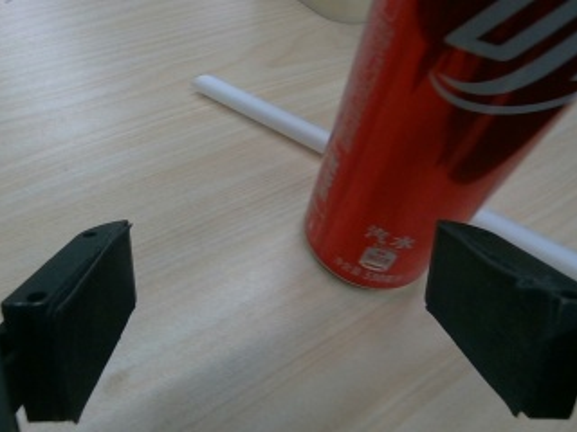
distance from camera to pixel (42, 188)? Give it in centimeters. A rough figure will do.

17

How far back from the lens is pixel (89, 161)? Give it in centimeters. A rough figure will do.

18

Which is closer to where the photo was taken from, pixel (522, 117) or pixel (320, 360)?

pixel (522, 117)

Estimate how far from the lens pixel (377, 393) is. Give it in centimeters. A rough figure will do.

14

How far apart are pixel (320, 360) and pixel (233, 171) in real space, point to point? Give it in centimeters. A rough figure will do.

10

